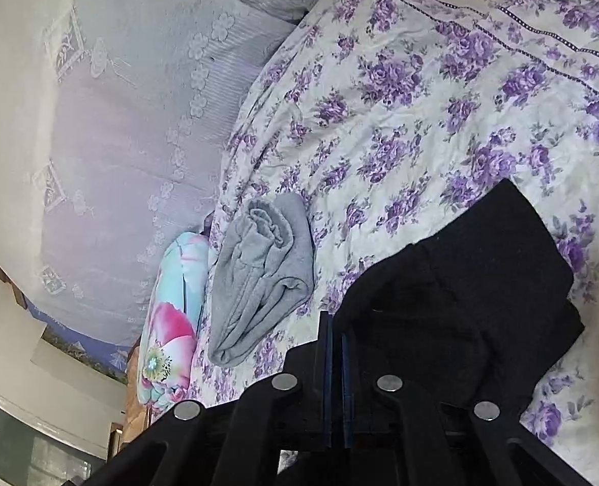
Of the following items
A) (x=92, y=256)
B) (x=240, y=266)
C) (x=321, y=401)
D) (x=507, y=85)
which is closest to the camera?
(x=321, y=401)

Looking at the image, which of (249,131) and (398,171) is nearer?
(398,171)

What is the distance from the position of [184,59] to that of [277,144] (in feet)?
0.837

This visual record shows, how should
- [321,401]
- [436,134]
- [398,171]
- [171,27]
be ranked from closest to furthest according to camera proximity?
1. [321,401]
2. [436,134]
3. [398,171]
4. [171,27]

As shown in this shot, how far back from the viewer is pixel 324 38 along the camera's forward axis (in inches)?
15.59

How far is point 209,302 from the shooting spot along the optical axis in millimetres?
720

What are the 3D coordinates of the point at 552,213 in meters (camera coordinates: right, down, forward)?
(0.144, -0.017, 0.136)

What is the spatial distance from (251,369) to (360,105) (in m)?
0.378

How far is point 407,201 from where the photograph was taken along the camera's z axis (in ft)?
0.874

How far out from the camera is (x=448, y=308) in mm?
131

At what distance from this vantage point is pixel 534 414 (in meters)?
0.101

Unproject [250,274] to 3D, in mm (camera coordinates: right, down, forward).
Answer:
(-61, 40, 386)

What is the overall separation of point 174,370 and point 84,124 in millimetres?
621

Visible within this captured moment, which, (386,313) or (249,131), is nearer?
(386,313)

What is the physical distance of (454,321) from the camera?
129 mm

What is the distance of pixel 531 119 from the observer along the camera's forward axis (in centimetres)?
16.9

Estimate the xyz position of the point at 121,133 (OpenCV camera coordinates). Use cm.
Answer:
(-43.0, -25.4, 62.7)

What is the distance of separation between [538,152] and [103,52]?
29.46 inches

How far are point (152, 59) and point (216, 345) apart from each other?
53.3cm

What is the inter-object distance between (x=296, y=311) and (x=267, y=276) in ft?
0.185

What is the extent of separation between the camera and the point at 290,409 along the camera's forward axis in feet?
0.246

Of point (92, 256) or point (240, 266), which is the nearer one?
point (240, 266)

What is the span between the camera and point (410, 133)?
11.90 inches
